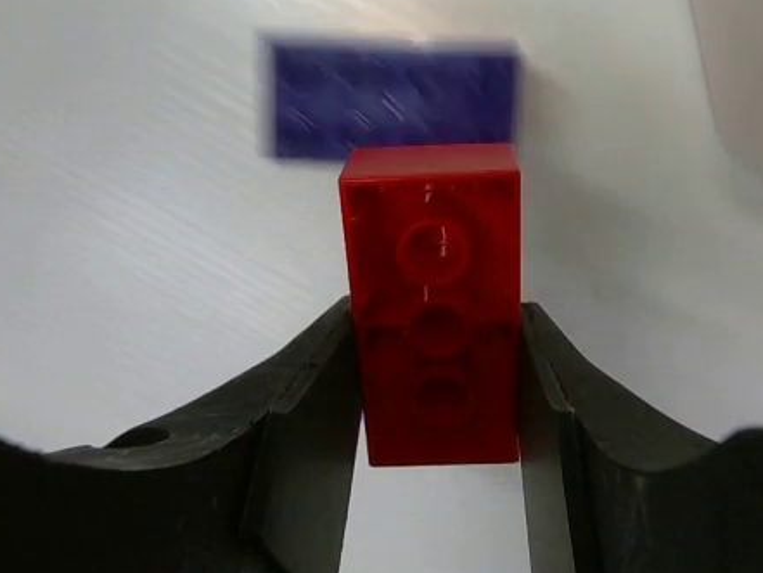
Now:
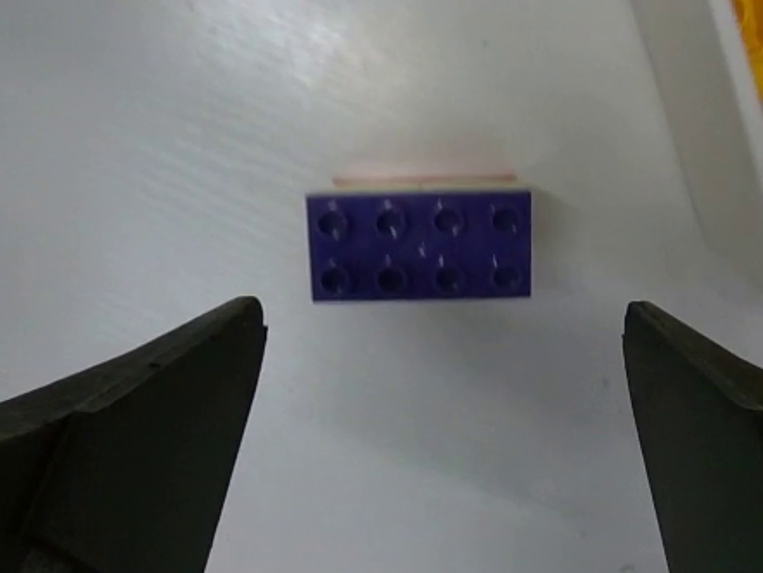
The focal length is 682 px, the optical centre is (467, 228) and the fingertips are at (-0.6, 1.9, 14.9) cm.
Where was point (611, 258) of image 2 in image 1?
[608, 150]
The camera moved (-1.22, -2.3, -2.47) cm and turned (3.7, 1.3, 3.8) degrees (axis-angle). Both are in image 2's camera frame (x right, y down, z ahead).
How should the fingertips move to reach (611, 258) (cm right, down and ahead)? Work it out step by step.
In image 1: (608, 150)
Lens distortion: small
Corrected for the turn = (608, 150) rotated by (-3.7, -1.3, -3.8) degrees = (587, 186)
Shift in y = 186 − 258 = -72 px
Pixels from centre = 186 − 228 = -42 px
Depth = (focal length × move down − pixels from centre × move ahead) / shift = (682 × (-2.3) − (-42) × (-2.47)) / (-72) = (-1568.6 − 103.74) / (-72) = -1672.34 / (-72) = 23.2 cm
Right of the camera = (x − centre x) × depth / focal length = (611 − 467) × 23.2 / 682 = 4.9 cm
Down from the camera = (y − centre y) × depth / focal length = (258 − 228) × 23.2 / 682 = 1.0 cm
From the fingertips = (right, down, depth) − fingertips = (4.9, 1.0, 23.2) − (-0.6, 1.9, 14.9) = (5.5, -0.9, 8.3) cm
Is that point where the fingertips would close? no
